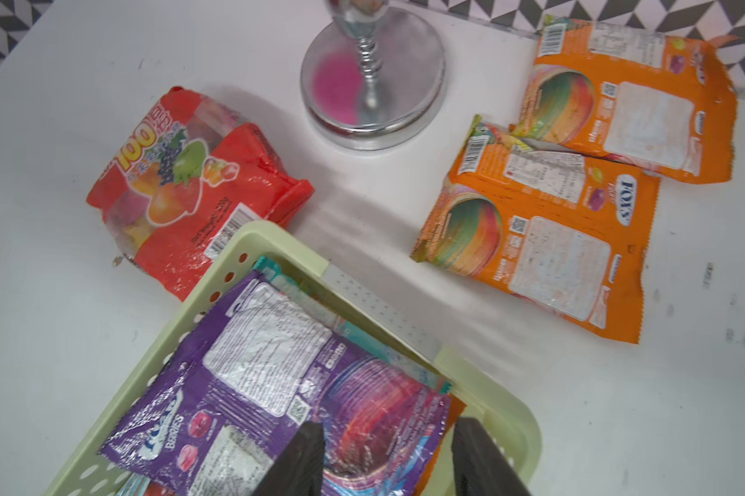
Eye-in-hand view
<question>How far does the TCP still need to travel forward to reach the level of the red fruit-printed bag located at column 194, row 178 in cm? Leave out the unit.</question>
<answer>20.1</answer>
<question>Can you tell which is nearer the fingertips, the pale green basket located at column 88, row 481 or the purple packet?</question>
<answer>purple packet</answer>
<question>For the fingers to point straight at the red fruit-printed bag, how much horizontal and vertical travel is needed in cm?</question>
<answer>15.1 to the left, 2.3 up</answer>
